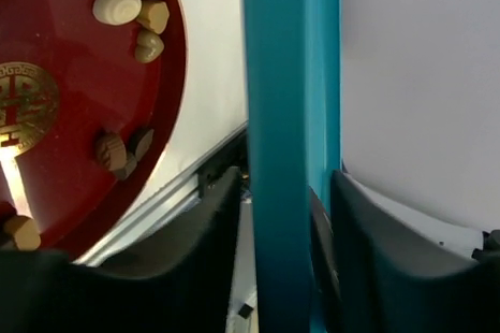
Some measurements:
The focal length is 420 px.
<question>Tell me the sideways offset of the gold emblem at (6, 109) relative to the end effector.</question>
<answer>left: 18.8 cm</answer>
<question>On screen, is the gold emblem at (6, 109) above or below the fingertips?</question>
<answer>above</answer>
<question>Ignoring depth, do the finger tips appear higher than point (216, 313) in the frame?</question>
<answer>yes</answer>
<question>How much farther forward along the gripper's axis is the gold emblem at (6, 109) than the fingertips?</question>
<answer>10.4 cm</answer>
